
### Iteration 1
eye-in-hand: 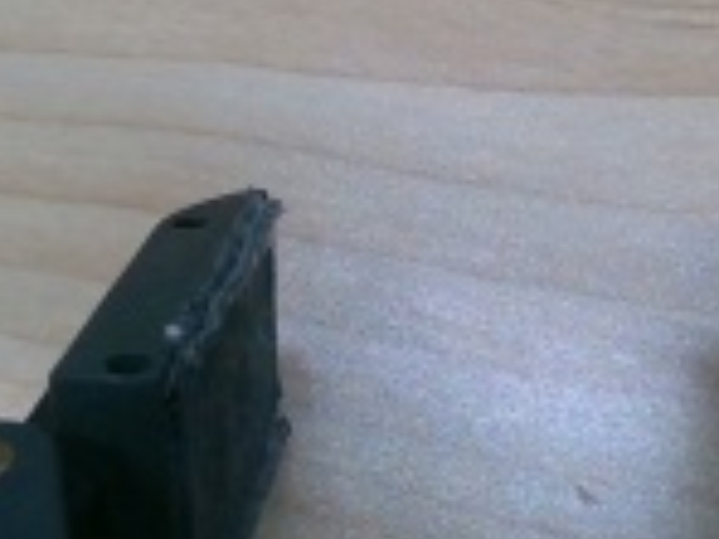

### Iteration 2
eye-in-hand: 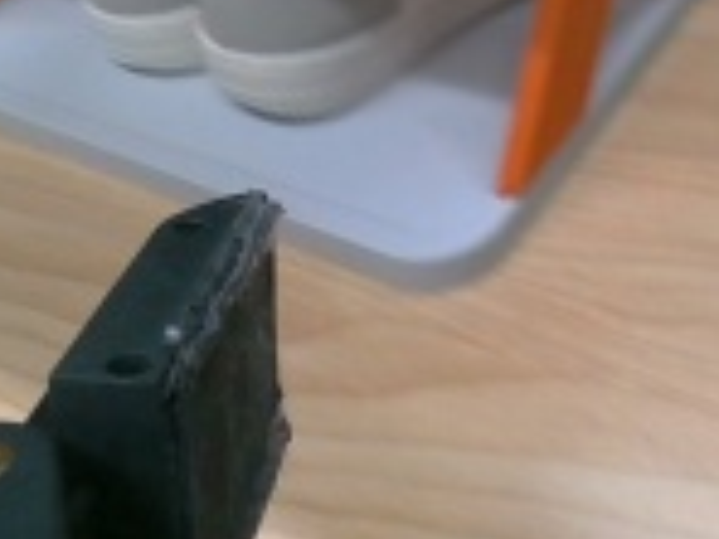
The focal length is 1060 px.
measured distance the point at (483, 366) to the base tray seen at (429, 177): 6 cm
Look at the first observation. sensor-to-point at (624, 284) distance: 11 cm
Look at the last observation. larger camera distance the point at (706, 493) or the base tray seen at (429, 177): the base tray seen at (429, 177)
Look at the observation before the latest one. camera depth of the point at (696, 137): 12 cm
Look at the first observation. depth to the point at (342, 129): 12 cm
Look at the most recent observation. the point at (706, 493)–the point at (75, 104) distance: 23 cm
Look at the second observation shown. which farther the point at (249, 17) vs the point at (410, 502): the point at (249, 17)
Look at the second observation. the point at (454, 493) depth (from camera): 23 cm
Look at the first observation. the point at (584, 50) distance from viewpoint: 13 cm
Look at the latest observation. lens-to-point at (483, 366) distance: 25 cm
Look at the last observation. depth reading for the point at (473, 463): 23 cm
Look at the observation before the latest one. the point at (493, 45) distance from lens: 13 cm
